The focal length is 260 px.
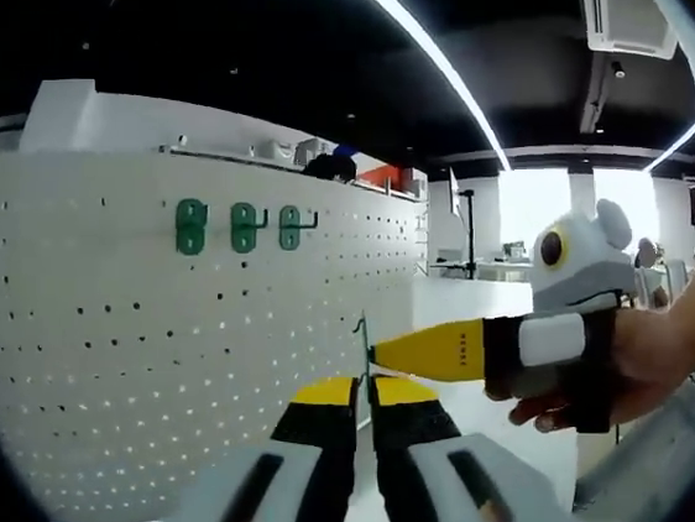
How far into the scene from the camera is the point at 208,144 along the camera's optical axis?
7.399 feet

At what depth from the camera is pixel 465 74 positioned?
2.183 m

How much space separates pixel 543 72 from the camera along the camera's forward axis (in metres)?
1.716

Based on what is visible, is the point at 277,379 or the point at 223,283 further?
the point at 277,379

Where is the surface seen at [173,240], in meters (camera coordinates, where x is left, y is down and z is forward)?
(0.138, -0.015, 0.174)

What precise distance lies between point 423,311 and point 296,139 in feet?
9.312

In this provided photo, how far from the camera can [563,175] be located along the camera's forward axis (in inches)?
154.27

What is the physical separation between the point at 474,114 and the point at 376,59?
4.547 feet

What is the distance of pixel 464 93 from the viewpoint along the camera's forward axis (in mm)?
2150

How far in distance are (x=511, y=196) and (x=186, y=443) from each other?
5857 millimetres

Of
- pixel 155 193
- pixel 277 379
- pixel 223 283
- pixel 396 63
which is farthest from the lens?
pixel 396 63

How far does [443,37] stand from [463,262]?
215.4cm

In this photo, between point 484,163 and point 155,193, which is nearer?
point 155,193

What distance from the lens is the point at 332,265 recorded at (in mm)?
309

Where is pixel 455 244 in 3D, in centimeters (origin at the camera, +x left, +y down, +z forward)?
(-215.2, -32.6, 489.8)

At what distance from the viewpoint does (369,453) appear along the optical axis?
12.04 inches

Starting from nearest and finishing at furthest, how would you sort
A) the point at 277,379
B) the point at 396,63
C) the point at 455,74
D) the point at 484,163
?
the point at 277,379 < the point at 455,74 < the point at 396,63 < the point at 484,163

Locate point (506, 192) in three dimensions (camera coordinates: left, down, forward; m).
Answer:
(-3.320, -1.428, 4.620)

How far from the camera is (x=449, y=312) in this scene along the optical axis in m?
1.033

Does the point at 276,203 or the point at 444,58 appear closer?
the point at 276,203

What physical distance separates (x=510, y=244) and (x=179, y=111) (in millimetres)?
4618

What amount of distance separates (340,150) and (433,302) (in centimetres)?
327.4

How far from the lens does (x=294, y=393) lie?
0.272 metres
